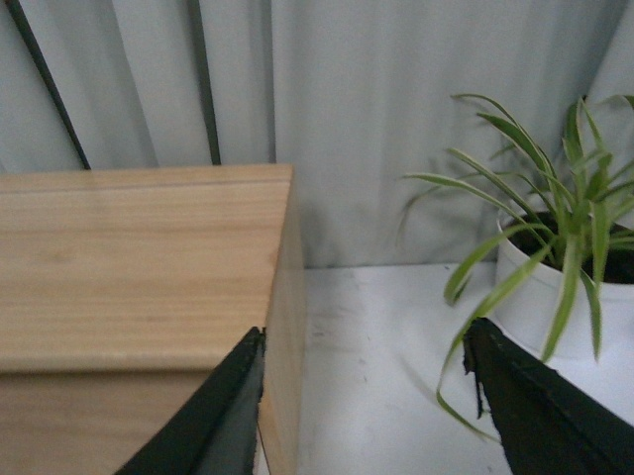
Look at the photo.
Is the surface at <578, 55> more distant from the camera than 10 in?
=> Yes.
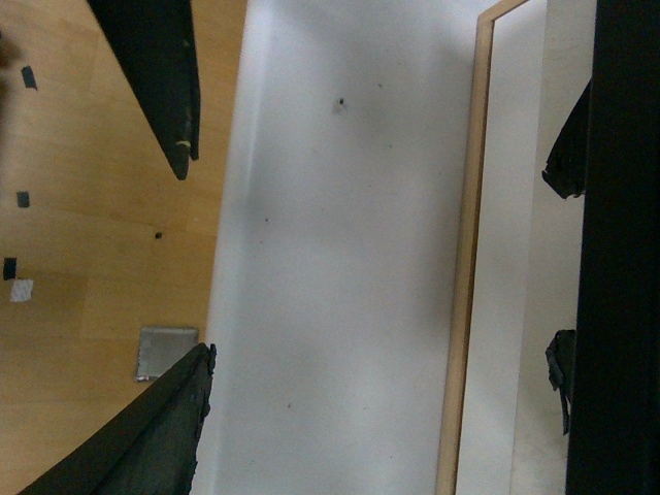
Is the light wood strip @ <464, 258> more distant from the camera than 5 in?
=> Yes.
